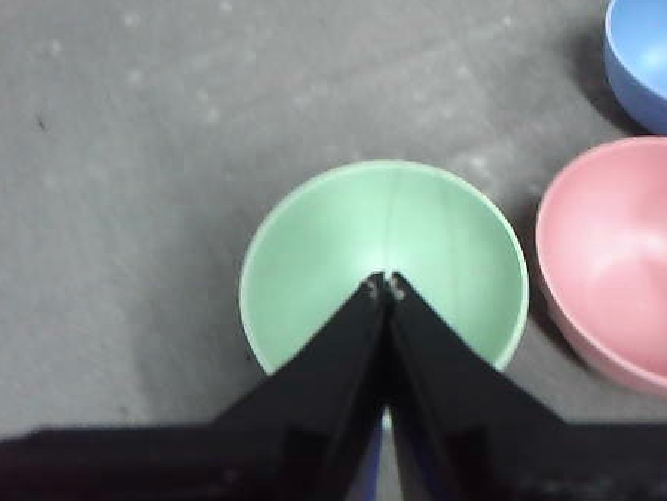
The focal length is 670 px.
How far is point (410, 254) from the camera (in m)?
0.420
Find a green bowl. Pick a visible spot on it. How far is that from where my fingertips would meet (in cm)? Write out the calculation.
Where the fingertips would meet: pixel (385, 295), depth ~ 13.3 cm
Green bowl: pixel (379, 216), depth ~ 41.5 cm
Forward = object depth - fingertip depth = 41.5 - 13.3 = 28.2 cm
Right of the fingertips ~ -0.4 cm
Down from the fingertips ~ 0.9 cm
Distance = sqrt(forward**2 + right**2 + down**2) = sqrt(28.2**2 + (-0.4)**2 + 0.9**2) = 28.2 cm
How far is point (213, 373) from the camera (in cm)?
40.0
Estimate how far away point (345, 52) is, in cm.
55.9
